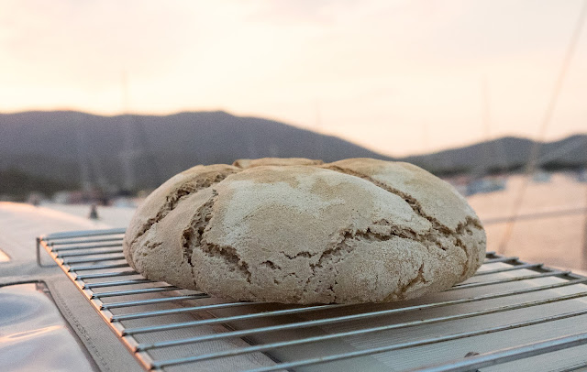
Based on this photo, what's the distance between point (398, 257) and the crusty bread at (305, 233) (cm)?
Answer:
About 6.0 centimetres, straight-line.
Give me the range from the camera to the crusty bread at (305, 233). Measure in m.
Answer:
Close to 0.397 metres.
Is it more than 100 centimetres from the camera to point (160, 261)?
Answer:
No.
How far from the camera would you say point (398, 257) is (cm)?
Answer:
Roughly 40.5 centimetres from the viewpoint.
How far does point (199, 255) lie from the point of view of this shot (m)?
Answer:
Around 0.414 metres.
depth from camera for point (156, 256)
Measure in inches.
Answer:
Looks like 17.2 inches.
